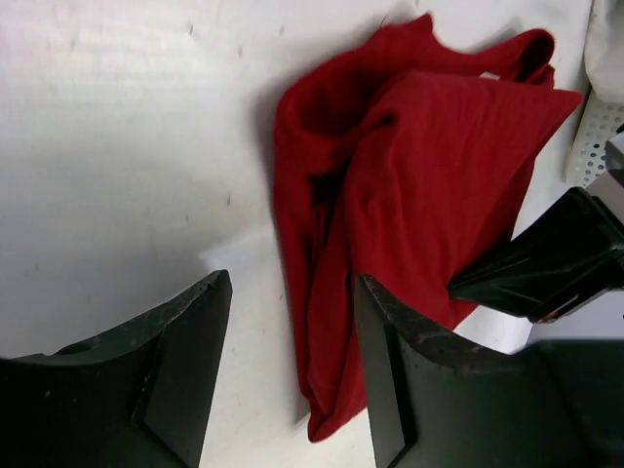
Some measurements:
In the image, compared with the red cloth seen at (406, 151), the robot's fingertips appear lower.
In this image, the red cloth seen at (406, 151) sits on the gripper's right.
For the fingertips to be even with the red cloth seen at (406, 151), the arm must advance 5.1 cm.
